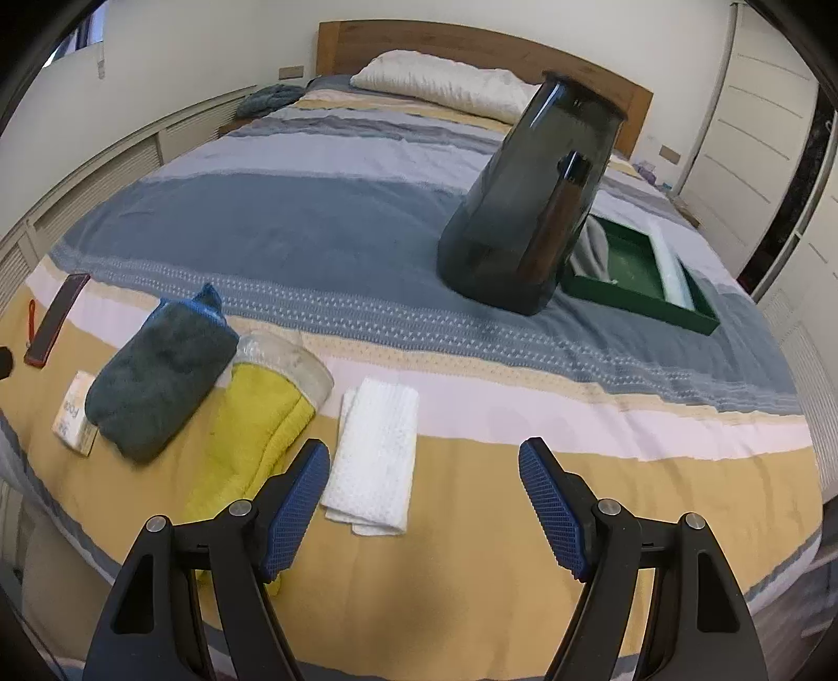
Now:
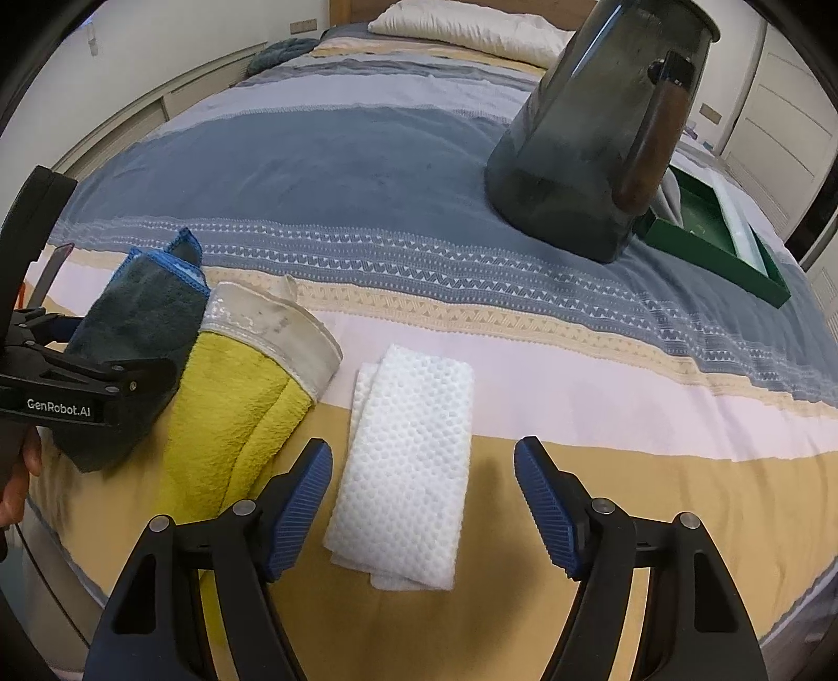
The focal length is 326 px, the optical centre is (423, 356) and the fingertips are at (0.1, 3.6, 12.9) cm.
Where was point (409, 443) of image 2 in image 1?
[377, 438]
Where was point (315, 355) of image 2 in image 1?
[318, 382]
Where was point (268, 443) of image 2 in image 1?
[287, 436]
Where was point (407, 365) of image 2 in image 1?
[375, 390]
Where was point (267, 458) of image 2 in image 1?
[285, 447]
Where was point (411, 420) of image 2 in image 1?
[378, 423]
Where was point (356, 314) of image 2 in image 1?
[341, 357]
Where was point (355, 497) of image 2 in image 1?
[343, 469]
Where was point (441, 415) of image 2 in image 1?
[397, 420]
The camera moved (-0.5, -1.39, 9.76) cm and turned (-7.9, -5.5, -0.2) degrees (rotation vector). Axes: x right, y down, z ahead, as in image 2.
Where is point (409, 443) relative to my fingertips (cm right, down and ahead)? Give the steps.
Match in image 1: (377, 438)
Lens distortion: small
Without the rotation = (377, 438) rotated by (7.9, 5.5, 0.2) degrees = (409, 391)
Disparity in y = 391 − 443 = -52 px
Pixels from centre = 391 − 356 = 35 px
Depth = (focal length × move down − pixels from centre × move ahead) ÷ disparity = (326 × (-1.39) − 35 × 9.76) ÷ (-52) = (-453.14 − 341.6) ÷ (-52) = -794.74 ÷ (-52) = 15.3 cm
Right of the camera = (x − centre x) × depth ÷ focal length = (409 − 423) × 15.3 ÷ 326 = -0.7 cm
Down from the camera = (y − centre y) × depth ÷ focal length = (443 − 356) × 15.3 ÷ 326 = 4.1 cm
Offset = (right, down, depth) − fingertips = (-0.7, 4.1, 15.3) − (0.1, 3.6, 12.9) = (-0.8, 0.5, 2.4) cm
Would the fingertips close on that exact spot? no
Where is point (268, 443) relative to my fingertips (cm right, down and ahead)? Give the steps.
Match in image 1: (287, 436)
Lens distortion: significant, but it mostly cancels in the depth
Without the rotation = (287, 436) rotated by (7.9, 5.5, 0.2) degrees = (325, 387)
Disparity in x = 325 − 268 = 57 px
Pixels from centre = 325 − 423 = -98 px
Depth = (focal length × move right − pixels from centre × move ahead) ÷ disparity = (326 × (-0.5) − (-98) × 9.76) ÷ 57 = (-163 − (-956.48)) ÷ 57 = 793.48 ÷ 57 = 13.9 cm
Right of the camera ≈ -7.4 cm
Down from the camera ≈ 4.1 cm
Offset = (right, down, depth) − fingertips = (-7.4, 4.1, 13.9) − (0.1, 3.6, 12.9) = (-7.5, 0.5, 1.0) cm
Would the fingertips close on that exact spot? no
